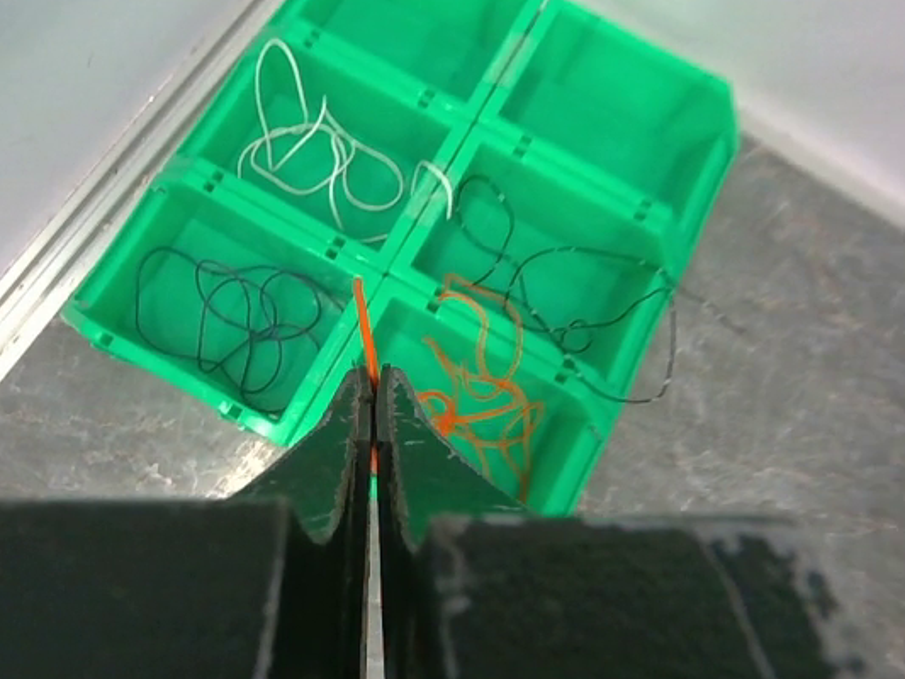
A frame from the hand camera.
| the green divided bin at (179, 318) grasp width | 11.3 centimetres. |
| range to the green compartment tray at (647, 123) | 52.0 centimetres. |
